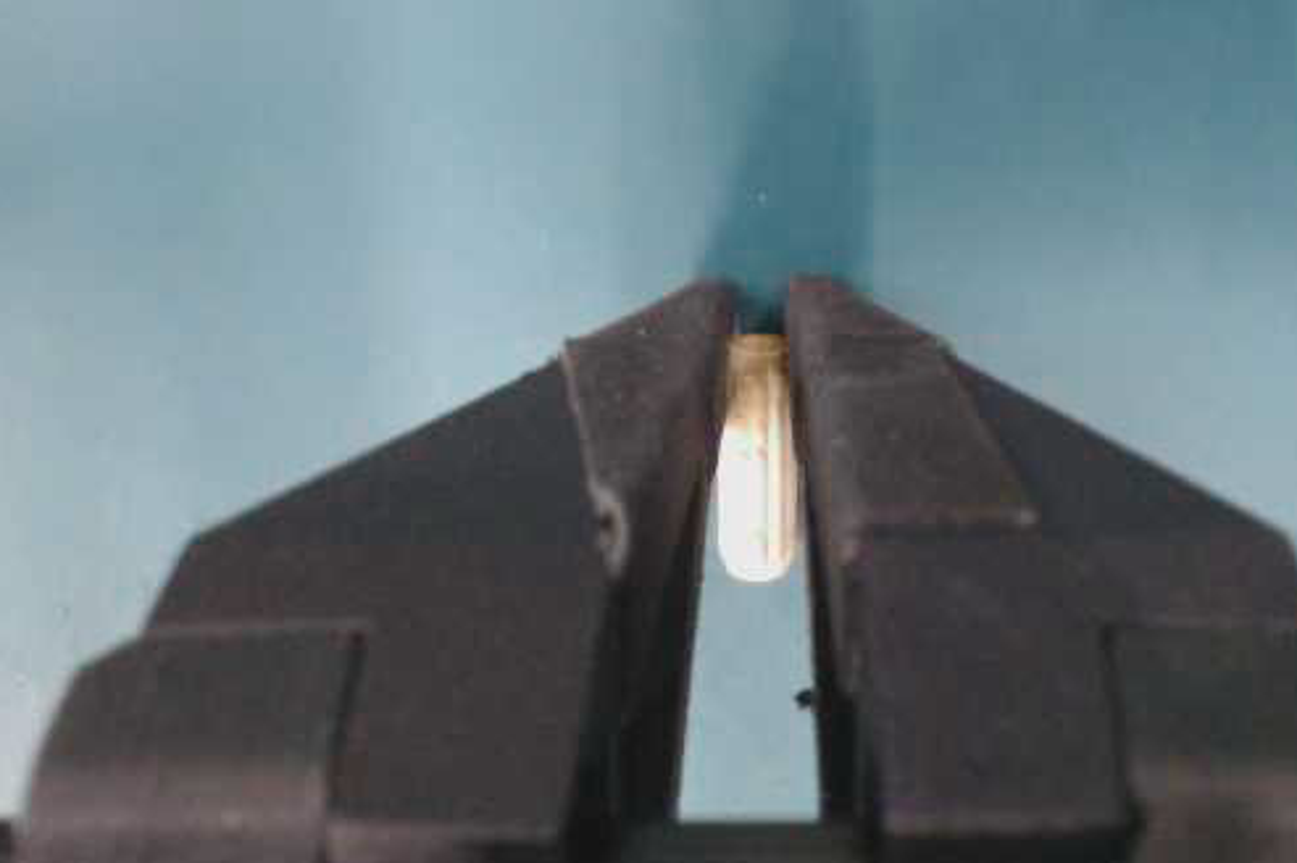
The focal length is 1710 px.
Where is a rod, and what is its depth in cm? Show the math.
Pixel: (756, 472)
Opposite edges: (756, 332), (756, 582)
Size in the image = 582 − 332 = 250 px
Real size ≈ 2.6 cm
Distance = focal length × real size ÷ size in the image = 1710 × 2.6 ÷ 250 = 17.8 cm
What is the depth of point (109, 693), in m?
0.08
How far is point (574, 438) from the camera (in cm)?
10.8
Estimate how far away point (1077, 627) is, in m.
0.08
